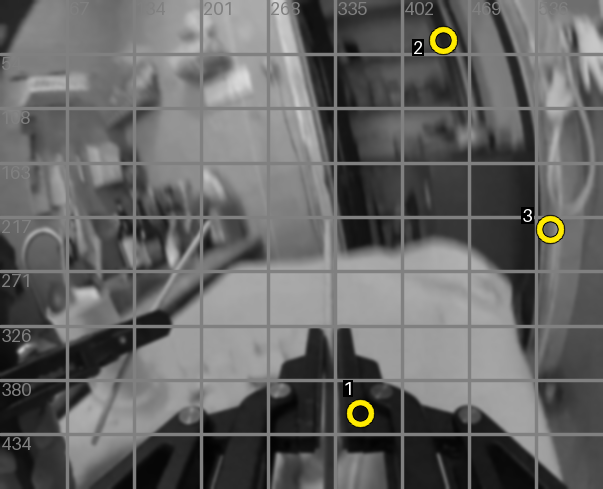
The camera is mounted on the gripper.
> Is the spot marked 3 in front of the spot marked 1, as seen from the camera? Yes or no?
no
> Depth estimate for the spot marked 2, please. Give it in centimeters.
approximately 142.5 cm
